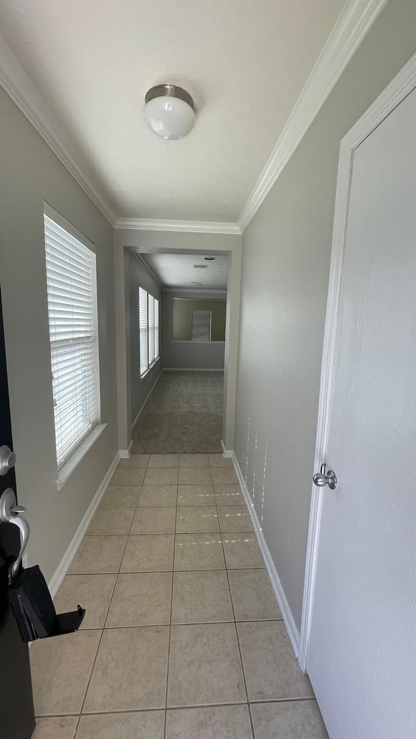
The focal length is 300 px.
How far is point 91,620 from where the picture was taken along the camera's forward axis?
1.48 meters

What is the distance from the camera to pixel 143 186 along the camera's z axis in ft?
7.03

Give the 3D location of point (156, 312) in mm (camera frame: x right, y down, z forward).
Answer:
(-1220, -1360, 7172)

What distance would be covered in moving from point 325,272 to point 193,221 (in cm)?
210

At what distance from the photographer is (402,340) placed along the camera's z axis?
2.33ft

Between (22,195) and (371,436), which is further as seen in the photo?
(22,195)

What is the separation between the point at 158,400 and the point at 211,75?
4.94 meters

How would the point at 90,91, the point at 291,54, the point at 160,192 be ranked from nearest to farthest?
the point at 291,54 → the point at 90,91 → the point at 160,192

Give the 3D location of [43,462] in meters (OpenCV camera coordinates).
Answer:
(-0.81, 0.46, 1.48)

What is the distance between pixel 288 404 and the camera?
1516mm

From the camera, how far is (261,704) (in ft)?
3.83

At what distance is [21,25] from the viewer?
97 centimetres

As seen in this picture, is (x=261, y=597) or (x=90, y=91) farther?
(x=261, y=597)

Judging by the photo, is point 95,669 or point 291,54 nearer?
point 291,54

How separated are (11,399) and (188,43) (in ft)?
4.74

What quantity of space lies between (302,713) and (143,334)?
470cm

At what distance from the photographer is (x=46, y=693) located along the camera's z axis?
1.19m

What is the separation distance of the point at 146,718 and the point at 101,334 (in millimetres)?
2216

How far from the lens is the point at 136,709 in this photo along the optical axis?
3.75 feet

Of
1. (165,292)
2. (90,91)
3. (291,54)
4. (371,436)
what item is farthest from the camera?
(165,292)

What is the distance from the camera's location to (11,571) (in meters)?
0.85

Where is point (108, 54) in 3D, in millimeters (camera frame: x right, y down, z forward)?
(-356, -1124, 1070)

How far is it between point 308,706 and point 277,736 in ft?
0.54
